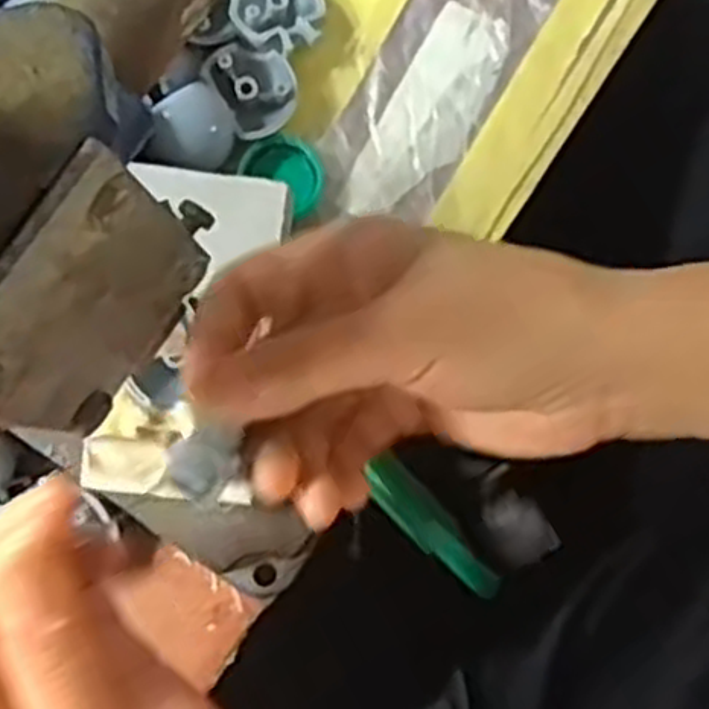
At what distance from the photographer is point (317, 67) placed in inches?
16.13

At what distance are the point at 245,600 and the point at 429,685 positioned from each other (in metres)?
0.133

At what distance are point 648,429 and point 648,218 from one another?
0.216 metres

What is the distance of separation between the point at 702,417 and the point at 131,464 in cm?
18.0

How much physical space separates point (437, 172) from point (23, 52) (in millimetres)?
253

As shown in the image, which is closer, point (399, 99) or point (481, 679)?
point (399, 99)

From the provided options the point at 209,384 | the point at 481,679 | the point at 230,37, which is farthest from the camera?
the point at 481,679

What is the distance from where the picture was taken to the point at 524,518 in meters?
0.425

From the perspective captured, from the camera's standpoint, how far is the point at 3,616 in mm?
250

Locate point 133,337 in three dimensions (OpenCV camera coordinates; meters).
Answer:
(-0.051, -0.004, 0.239)

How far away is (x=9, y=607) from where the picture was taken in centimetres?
25.0

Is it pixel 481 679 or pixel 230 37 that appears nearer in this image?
pixel 230 37

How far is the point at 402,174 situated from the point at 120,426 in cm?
14.7

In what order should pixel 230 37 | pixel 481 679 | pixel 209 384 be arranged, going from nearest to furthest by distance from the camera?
pixel 209 384, pixel 230 37, pixel 481 679

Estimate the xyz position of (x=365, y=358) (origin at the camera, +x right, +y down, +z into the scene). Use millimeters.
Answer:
(3, 1, 268)

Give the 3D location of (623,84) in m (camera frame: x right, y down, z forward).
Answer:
(0.131, -0.131, 0.486)

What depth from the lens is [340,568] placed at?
48.7 centimetres

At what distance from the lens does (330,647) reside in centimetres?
47.9

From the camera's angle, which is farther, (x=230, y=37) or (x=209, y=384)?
(x=230, y=37)

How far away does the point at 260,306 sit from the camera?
29.7 cm

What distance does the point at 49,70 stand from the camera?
165 mm

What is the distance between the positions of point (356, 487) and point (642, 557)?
0.746ft

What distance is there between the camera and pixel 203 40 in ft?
1.299
